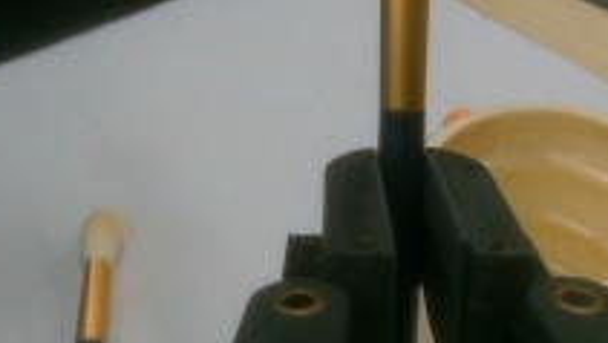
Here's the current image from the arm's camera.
> Please report the distance between the lens and point x=59, y=82.
18.0 inches
> What depth would a depth sensor at the camera report for the brush located at x=401, y=56?
3.3 inches
> What distance separates point x=416, y=110 from the camera?
3.4 inches
> For point x=571, y=30 and point x=67, y=321, whose distance to the camera is larger?
point x=571, y=30
> What depth would a depth sensor at the camera report for point x=468, y=73?
15.9 inches
> Estimate how far from the lens point x=93, y=50 is.
19.0 inches
> How much is the distance from point x=67, y=321 to the brush located at x=401, y=56?
10.6 inches
> Can you tell if point x=257, y=197 is more than 22 inches away from the camera? (yes/no)
no
